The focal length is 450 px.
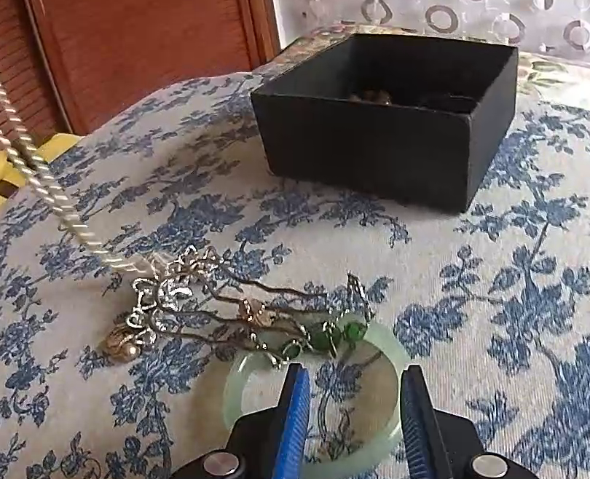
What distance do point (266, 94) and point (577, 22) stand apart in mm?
1995

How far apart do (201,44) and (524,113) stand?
3.644ft

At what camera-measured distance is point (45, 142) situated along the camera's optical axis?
66.1 cm

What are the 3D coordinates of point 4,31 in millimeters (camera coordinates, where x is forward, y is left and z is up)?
(710, 612, 431)

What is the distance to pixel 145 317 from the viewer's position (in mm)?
195

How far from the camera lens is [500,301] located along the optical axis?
172 millimetres

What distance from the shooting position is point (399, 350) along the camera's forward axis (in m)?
0.162

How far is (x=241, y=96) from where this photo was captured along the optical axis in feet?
1.355

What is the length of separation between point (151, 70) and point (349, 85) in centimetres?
91.1

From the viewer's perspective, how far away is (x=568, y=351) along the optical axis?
0.145 metres

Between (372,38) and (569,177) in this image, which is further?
(372,38)

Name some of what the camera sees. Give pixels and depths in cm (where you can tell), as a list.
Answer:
- twisted strand (15, 127)
- pale green jade bangle (236, 385)
- open black box (394, 119): 20.5 cm

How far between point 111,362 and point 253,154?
0.579ft

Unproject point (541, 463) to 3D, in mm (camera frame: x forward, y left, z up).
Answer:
(117, -79, -73)

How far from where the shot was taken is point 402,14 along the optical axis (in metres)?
1.944

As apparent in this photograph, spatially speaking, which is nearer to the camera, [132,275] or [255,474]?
[255,474]

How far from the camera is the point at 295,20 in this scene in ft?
7.355

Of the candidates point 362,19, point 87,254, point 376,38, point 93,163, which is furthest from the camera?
point 362,19
